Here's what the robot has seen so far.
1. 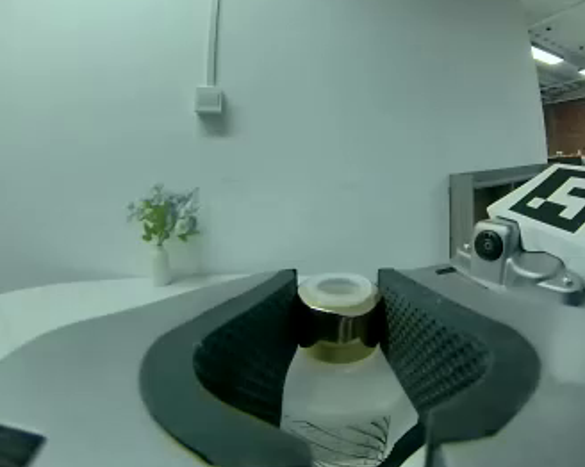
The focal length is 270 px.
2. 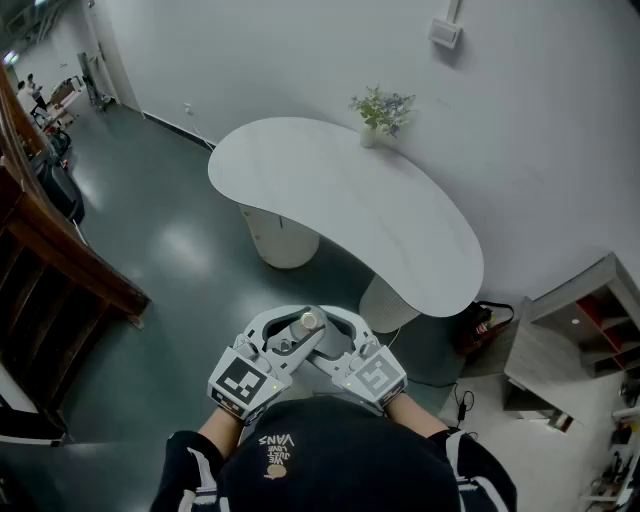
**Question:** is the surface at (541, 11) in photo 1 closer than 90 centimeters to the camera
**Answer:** No.

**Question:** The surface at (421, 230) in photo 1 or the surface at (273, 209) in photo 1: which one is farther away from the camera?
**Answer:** The surface at (421, 230) in photo 1.

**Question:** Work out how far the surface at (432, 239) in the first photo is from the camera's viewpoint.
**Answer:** 120.2 centimeters.

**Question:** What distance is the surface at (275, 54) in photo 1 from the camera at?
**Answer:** 86.8 centimeters.

